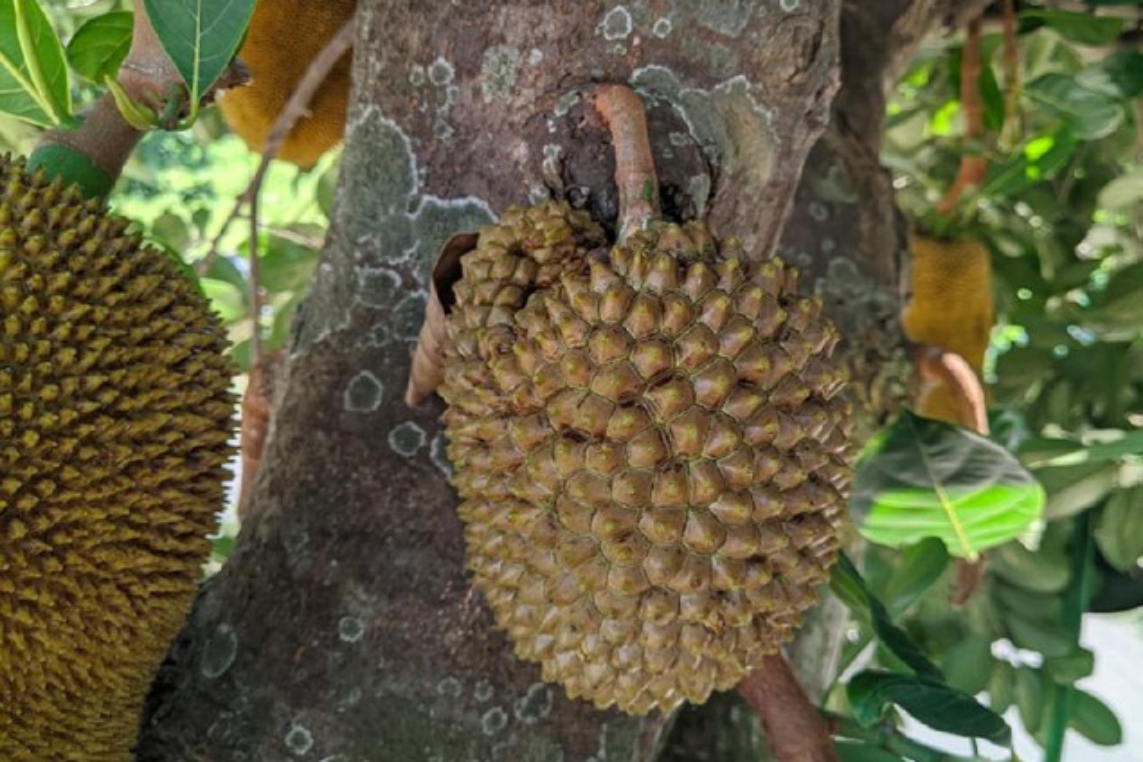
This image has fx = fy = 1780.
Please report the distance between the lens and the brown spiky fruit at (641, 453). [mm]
808
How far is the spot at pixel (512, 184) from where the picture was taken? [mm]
951
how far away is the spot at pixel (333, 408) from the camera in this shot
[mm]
983
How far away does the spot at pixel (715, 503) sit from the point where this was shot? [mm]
815
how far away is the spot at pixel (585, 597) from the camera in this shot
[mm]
837
